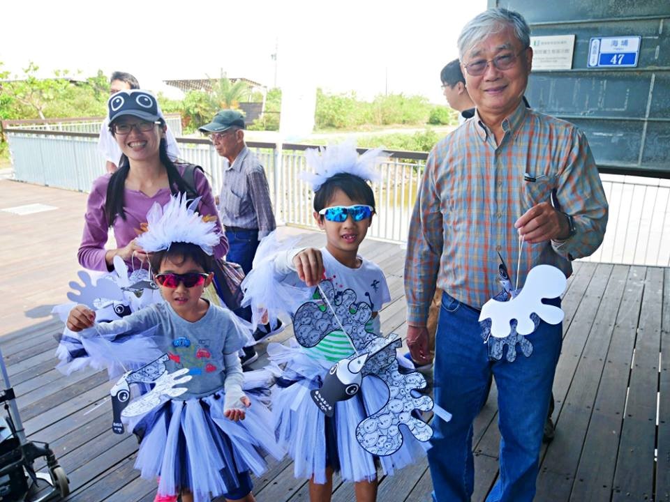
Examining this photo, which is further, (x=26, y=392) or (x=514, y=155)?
(x=26, y=392)

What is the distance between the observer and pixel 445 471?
1.59m

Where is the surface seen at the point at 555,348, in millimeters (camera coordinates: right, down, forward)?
(603, 268, 1357)

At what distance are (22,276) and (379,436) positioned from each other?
4291 millimetres

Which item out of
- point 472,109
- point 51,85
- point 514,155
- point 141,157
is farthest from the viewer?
point 51,85

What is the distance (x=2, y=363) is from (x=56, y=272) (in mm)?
3119

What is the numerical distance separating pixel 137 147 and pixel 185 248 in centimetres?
45

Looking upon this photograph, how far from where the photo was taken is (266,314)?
1705 mm

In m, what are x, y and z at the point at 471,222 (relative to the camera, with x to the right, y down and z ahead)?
(0.37, -0.08, 1.33)

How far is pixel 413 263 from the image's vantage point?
5.14 feet

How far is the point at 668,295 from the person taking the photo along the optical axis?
13.1 feet

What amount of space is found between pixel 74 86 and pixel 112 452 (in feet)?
63.6

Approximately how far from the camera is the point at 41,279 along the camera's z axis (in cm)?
434

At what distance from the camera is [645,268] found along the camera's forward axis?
4.73 meters

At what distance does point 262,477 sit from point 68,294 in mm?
1091

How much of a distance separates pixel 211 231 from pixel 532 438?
1.14 m

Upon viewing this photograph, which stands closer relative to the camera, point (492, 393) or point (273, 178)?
point (492, 393)

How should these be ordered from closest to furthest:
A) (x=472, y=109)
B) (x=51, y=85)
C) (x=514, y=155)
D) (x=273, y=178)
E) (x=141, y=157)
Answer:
(x=514, y=155) → (x=141, y=157) → (x=472, y=109) → (x=273, y=178) → (x=51, y=85)

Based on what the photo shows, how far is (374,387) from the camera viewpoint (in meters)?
1.44

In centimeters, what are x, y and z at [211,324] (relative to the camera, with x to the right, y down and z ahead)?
(-37, 22, 150)

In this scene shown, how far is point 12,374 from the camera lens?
278cm

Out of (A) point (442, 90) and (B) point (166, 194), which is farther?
(A) point (442, 90)

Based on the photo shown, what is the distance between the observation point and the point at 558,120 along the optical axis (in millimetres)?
1258
